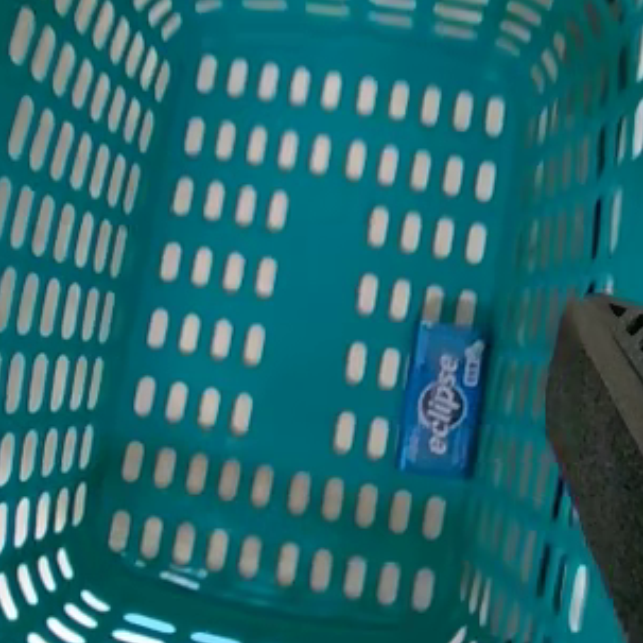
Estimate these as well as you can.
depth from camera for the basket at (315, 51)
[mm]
460 millimetres

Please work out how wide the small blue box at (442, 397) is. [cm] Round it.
4 centimetres

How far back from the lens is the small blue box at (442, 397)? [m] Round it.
0.42 metres

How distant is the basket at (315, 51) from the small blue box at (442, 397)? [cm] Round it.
20 centimetres

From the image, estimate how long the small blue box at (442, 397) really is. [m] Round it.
0.07 metres

